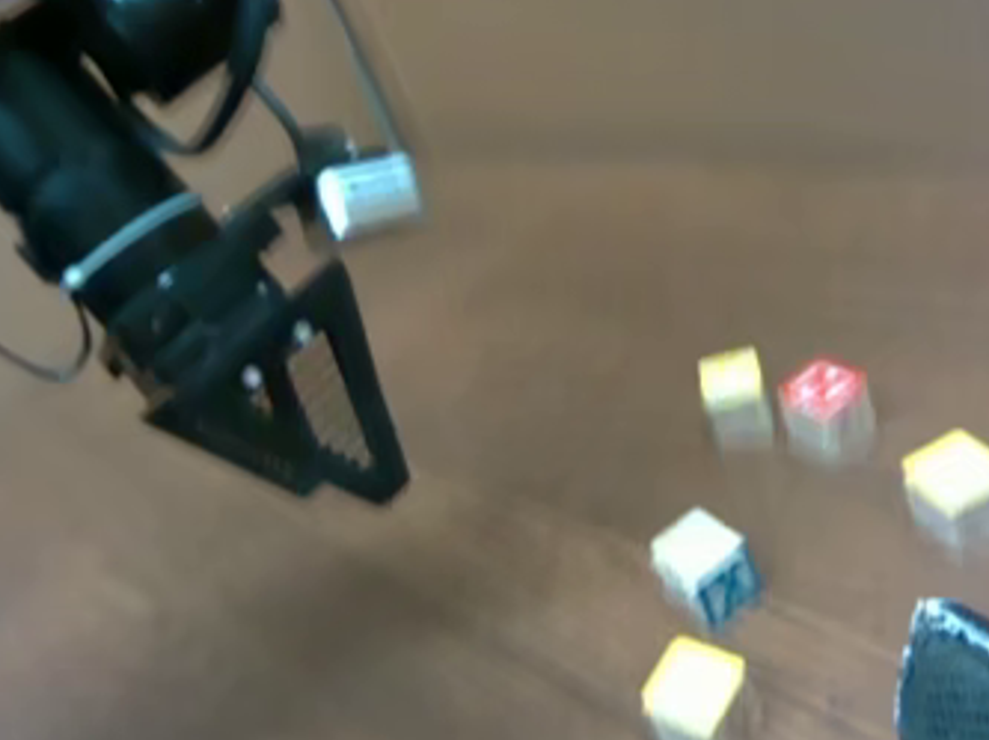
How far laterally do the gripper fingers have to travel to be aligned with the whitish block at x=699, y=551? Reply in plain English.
The left-right offset of the whitish block at x=699, y=551 with respect to the end effector is 0.111 metres to the right.
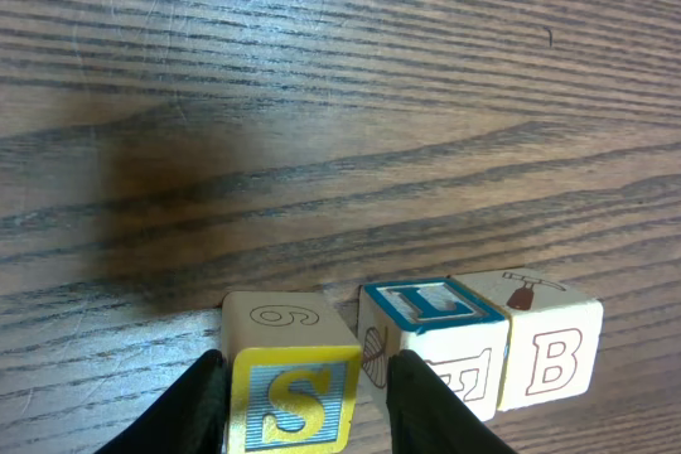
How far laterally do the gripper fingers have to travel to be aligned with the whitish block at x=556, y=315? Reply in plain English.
The left-right offset of the whitish block at x=556, y=315 with respect to the end effector is 0.068 metres to the right.
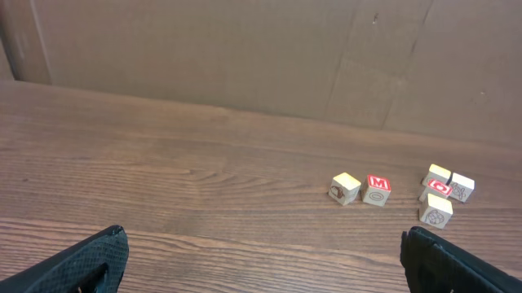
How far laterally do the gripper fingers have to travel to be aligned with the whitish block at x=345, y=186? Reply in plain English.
The left-right offset of the whitish block at x=345, y=186 with respect to the end effector is 0.114 metres to the right.
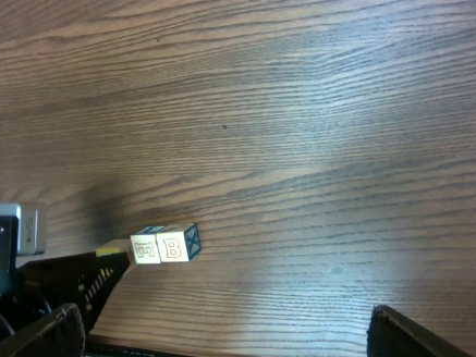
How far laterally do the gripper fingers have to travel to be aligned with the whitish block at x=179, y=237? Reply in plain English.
The left-right offset of the whitish block at x=179, y=237 with respect to the end effector is 0.043 metres to the left.
